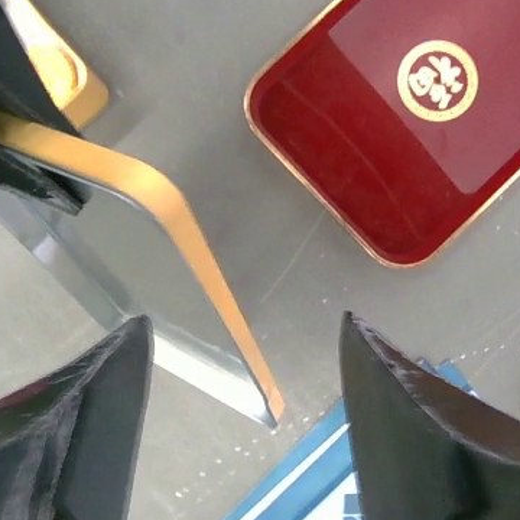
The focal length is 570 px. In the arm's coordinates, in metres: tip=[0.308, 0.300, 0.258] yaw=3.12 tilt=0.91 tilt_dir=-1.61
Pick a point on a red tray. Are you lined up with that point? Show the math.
Red tray: pixel (422, 93)
Spot straight below the gripper: (241, 293)
Offset right in the picture ~ 0.125 m
Offset up in the picture ~ 0.140 m
Picture right, in the arm's axes = (cos(yaw), sin(yaw)) = (cos(3.12), sin(3.12)) = (-1.000, 0.022)
Picture up, in the arm's axes = (-sin(yaw), cos(yaw)) = (-0.022, -1.000)
Move = offset right * picture right + offset up * picture up = 0.125 * (-1.000, 0.022) + 0.140 * (-0.022, -1.000) = (-0.128, -0.137) m
Target = tip + move = (0.308, 0.300) + (-0.128, -0.137) = (0.180, 0.163) m
Distance to move = sqrt((-0.128)**2 + (-0.137)**2) = 0.187 m
Lined up (within 0.02 m)? 0.187 >= 0.02, so no
